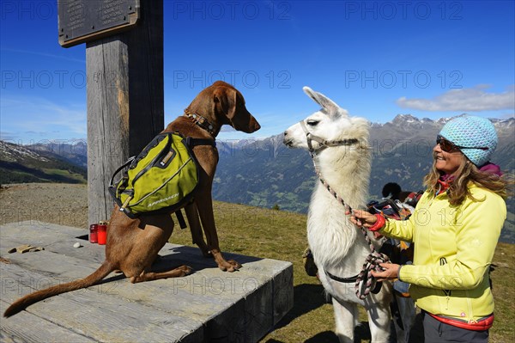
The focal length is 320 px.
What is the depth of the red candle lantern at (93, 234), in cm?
389.3
